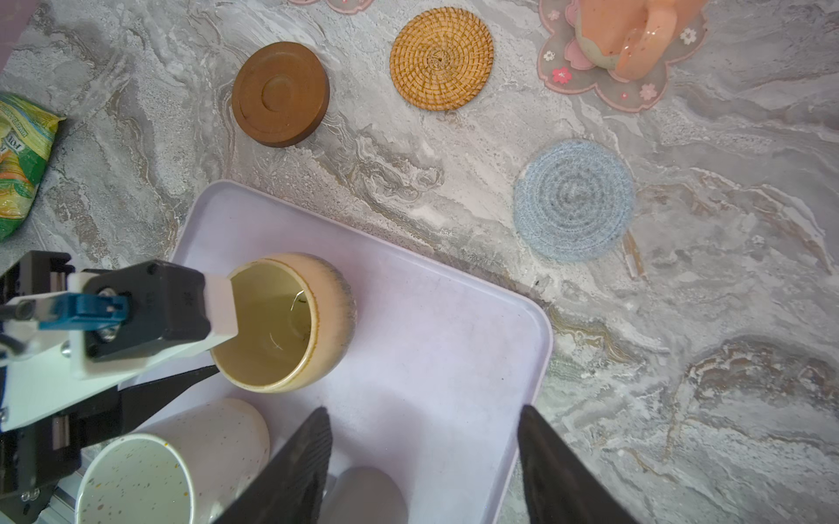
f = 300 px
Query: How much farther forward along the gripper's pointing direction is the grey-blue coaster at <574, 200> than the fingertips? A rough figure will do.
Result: Along the gripper's pointing direction, the grey-blue coaster at <574, 200> lies ahead of the fingertips by 8in.
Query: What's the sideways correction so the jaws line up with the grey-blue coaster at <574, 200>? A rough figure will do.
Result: The left/right gap between the gripper fingers and the grey-blue coaster at <574, 200> measures 6in right.
